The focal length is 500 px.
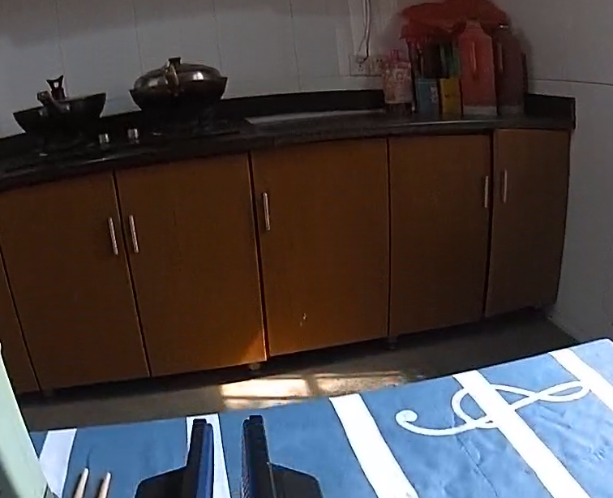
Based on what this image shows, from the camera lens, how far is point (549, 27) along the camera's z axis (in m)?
1.619

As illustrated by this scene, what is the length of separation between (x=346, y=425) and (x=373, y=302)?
4.044 feet

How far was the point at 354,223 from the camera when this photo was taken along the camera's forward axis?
1.528 m

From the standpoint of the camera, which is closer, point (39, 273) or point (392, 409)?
point (392, 409)

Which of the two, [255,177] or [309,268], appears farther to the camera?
[309,268]

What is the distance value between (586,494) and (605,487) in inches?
0.84

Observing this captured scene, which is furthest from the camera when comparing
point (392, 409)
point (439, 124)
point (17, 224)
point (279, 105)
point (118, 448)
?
point (279, 105)

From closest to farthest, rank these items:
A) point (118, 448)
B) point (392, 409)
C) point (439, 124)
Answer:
point (118, 448) → point (392, 409) → point (439, 124)

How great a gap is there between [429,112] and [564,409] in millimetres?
1631

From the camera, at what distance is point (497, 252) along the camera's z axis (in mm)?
1684

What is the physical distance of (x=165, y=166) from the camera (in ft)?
4.375

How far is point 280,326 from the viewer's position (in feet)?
5.169

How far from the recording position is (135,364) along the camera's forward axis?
1.488 meters

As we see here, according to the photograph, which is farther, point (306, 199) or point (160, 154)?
point (306, 199)

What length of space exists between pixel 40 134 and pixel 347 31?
123.7cm

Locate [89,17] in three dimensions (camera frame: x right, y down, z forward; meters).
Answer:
(-0.782, -0.912, 1.641)

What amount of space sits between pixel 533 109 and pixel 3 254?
193.5cm

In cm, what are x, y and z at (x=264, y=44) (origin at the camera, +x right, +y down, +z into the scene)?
(-13.9, -80.3, 184.5)

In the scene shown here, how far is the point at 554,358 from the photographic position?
503mm

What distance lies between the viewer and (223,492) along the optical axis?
1.096 feet

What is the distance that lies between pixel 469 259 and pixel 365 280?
1.266 feet

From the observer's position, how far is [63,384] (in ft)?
4.739

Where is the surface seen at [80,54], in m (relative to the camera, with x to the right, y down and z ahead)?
(-0.822, -0.766, 1.670)
